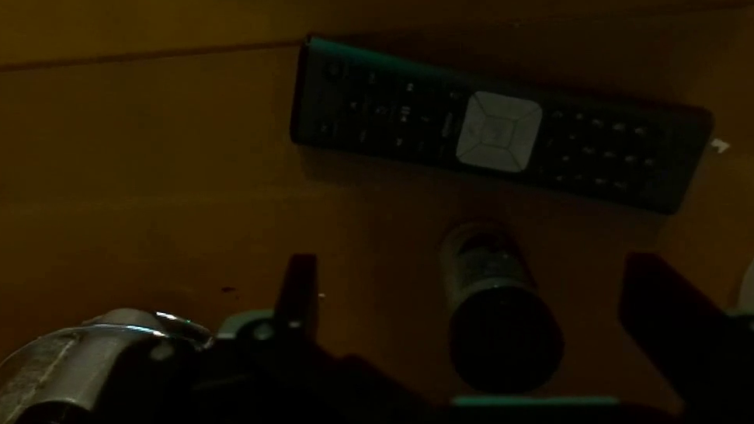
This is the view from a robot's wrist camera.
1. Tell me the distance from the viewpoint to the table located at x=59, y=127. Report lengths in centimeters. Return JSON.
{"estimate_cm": 30.2}
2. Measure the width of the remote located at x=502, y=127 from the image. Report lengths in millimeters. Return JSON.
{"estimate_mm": 44}
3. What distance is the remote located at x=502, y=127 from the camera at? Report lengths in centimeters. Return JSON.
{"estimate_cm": 26.3}
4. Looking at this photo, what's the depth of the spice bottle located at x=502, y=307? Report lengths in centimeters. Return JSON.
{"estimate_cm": 22.3}
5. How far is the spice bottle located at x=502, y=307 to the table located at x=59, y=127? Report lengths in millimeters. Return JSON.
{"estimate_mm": 244}
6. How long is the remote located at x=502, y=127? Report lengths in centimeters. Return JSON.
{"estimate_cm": 18.7}
